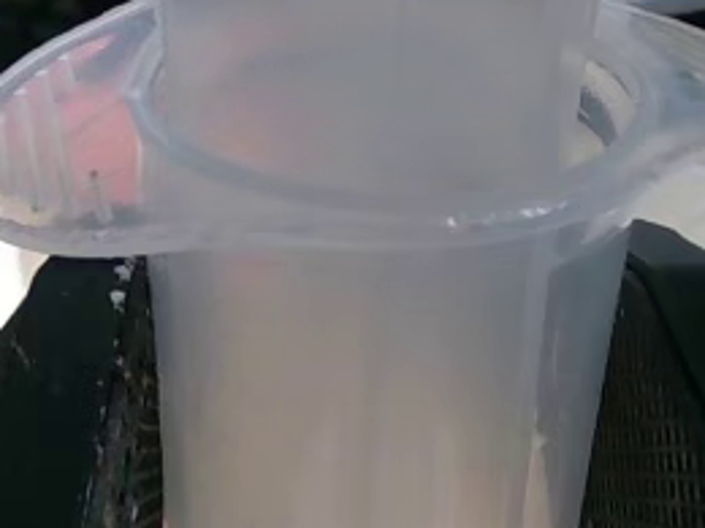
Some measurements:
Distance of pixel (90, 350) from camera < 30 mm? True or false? False.
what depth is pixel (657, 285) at 78 mm.
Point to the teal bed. No teal bed in view, so I can't say.
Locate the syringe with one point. (380, 391)
